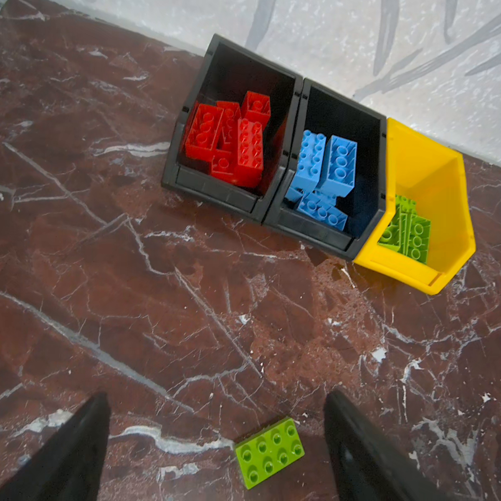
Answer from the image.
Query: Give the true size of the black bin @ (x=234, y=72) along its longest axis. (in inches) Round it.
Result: roughly 7 in
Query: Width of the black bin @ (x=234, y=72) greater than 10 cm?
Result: yes
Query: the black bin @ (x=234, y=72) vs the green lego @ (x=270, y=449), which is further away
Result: the black bin
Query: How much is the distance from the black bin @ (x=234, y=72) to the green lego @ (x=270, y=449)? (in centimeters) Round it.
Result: roughly 40 cm
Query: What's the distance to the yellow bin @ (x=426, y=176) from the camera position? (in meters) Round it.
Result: roughly 0.40 m
